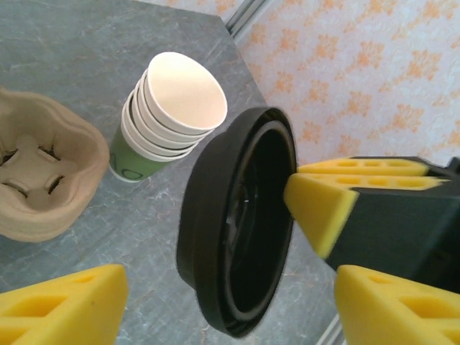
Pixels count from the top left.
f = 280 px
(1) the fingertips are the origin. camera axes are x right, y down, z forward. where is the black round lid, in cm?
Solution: (0.0, -2.6, -1.5)
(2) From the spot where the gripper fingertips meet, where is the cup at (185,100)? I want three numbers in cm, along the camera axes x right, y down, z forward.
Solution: (-4.0, -10.3, 17.2)
